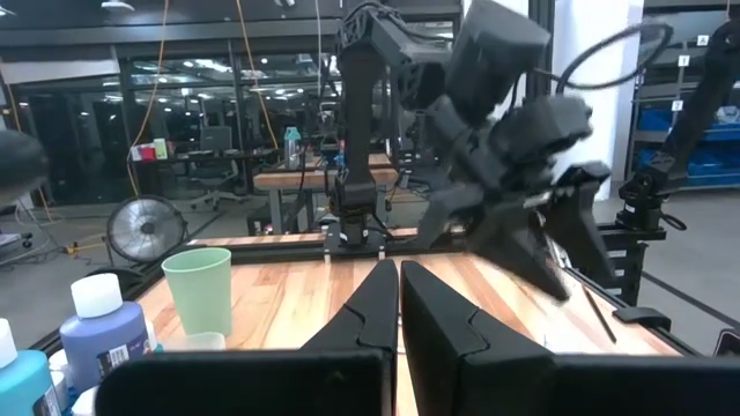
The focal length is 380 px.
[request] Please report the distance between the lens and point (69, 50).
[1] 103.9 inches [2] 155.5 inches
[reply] [2] 155.5 inches
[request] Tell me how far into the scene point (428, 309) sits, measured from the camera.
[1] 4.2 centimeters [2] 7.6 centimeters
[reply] [2] 7.6 centimeters
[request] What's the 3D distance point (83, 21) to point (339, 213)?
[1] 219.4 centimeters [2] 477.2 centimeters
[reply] [2] 477.2 centimeters
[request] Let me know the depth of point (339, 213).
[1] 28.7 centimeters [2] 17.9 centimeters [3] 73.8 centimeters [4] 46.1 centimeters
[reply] [3] 73.8 centimeters
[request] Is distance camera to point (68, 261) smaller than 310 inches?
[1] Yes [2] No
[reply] [1] Yes
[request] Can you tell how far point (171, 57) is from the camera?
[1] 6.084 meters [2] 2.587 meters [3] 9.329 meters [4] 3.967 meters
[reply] [4] 3.967 meters
